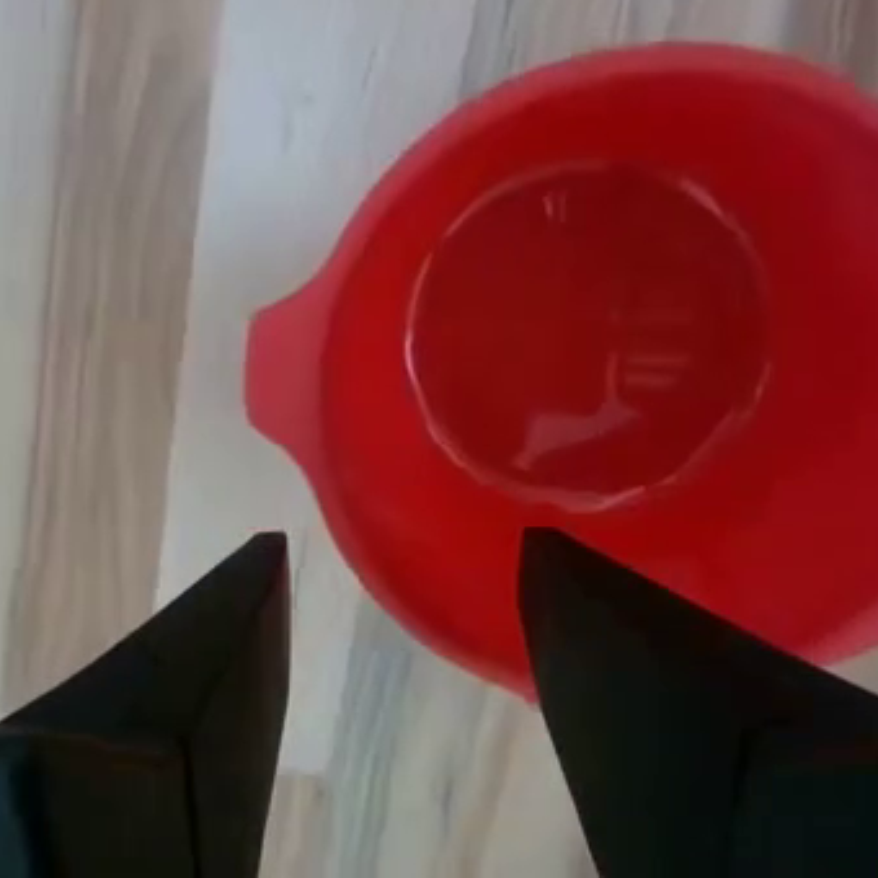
If the gripper were to line up with the red measuring cup near (683, 331), would it shift left or right?
Answer:
right
which way in the cam pic up or down so the jaws face the red measuring cup near (683, 331)
Answer:
up
From the fingertips, how far forward (along the gripper axis) is the red measuring cup near (683, 331)? Roughly is fine.
Answer:
0.05 metres
